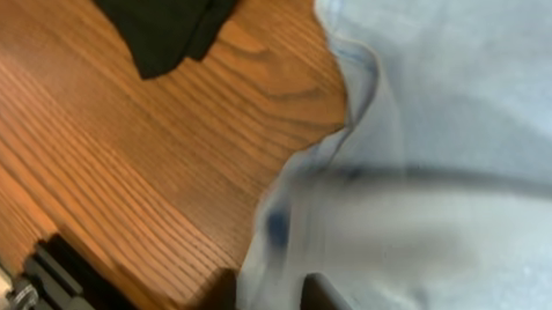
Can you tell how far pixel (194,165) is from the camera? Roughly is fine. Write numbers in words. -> Two hundred forty-five millimetres
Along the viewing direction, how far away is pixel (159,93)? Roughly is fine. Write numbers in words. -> Two hundred forty-eight millimetres
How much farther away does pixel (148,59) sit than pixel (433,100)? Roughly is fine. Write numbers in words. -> Thirty-six millimetres
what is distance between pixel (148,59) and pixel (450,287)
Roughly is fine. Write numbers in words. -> Two hundred twenty-four millimetres
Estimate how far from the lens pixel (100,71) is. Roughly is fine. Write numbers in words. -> Two hundred fifty-nine millimetres
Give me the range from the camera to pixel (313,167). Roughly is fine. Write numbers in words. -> Two hundred twenty-three millimetres
